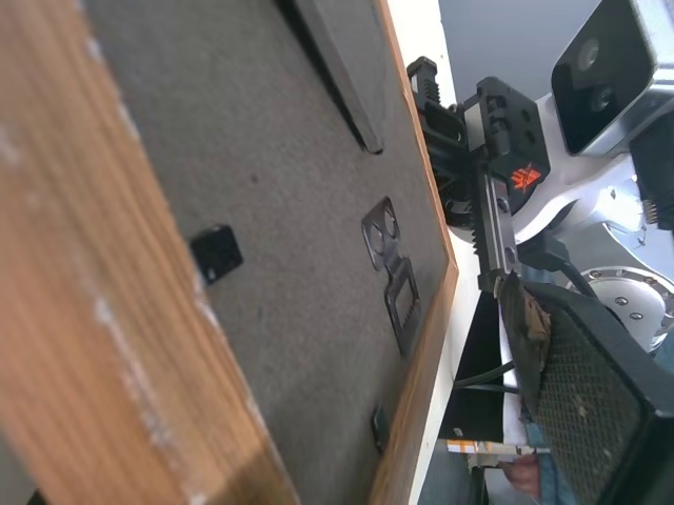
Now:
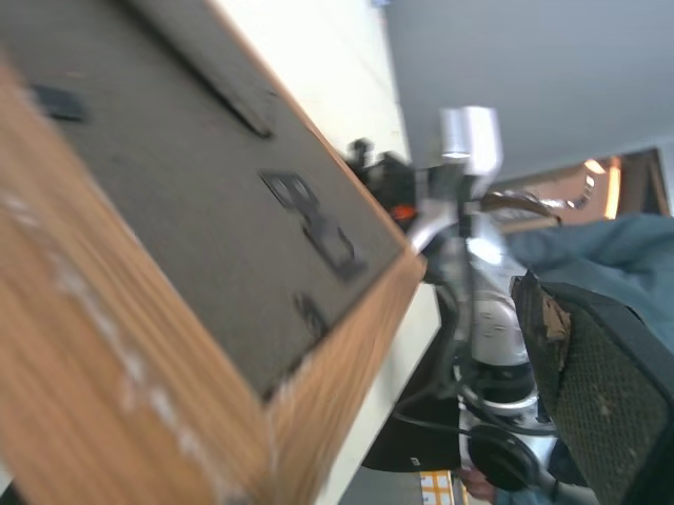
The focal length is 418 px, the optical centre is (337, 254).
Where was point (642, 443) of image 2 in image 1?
on the gripper
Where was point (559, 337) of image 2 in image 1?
on the gripper
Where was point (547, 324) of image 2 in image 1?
on the gripper
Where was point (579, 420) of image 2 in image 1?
on the gripper
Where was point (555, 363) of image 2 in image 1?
on the gripper
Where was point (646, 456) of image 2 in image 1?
on the gripper
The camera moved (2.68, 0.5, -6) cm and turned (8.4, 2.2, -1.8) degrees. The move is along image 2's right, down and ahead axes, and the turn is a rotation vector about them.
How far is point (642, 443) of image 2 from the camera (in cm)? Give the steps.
Same point in image 1: it moves with the camera, so can't triangulate
Estimated depth: about 6.1 cm
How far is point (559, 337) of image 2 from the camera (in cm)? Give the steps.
Same point in image 1: it moves with the camera, so can't triangulate
Estimated depth: about 8.1 cm
